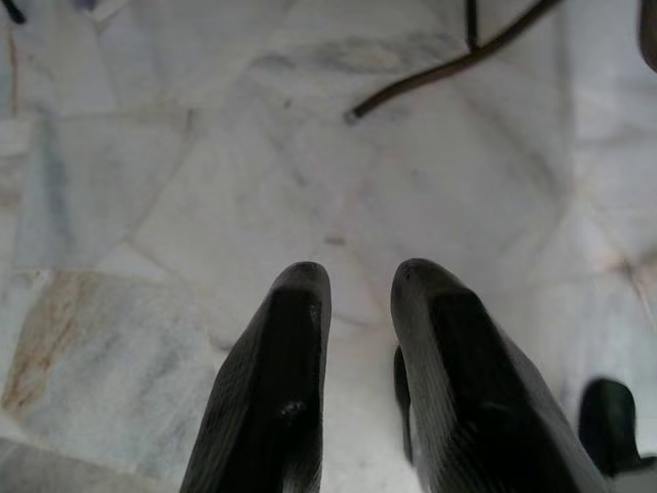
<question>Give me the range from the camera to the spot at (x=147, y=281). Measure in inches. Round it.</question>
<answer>Roughly 30in.</answer>
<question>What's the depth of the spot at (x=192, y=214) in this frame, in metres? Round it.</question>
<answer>Roughly 0.78m.</answer>
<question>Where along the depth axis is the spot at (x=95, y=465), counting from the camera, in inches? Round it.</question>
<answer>Roughly 27in.</answer>
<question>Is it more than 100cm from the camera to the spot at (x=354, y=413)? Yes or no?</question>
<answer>No.</answer>
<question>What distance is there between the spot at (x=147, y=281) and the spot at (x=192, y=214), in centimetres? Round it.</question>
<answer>Roughly 15cm.</answer>
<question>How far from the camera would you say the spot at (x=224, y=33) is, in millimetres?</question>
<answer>Roughly 849mm.</answer>
